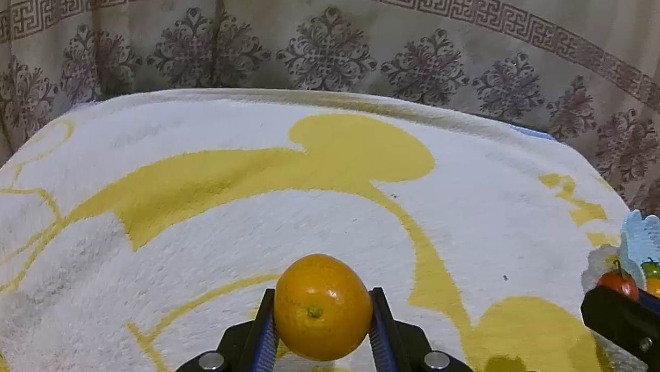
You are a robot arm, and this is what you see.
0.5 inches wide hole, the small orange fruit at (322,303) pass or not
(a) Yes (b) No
(b) No
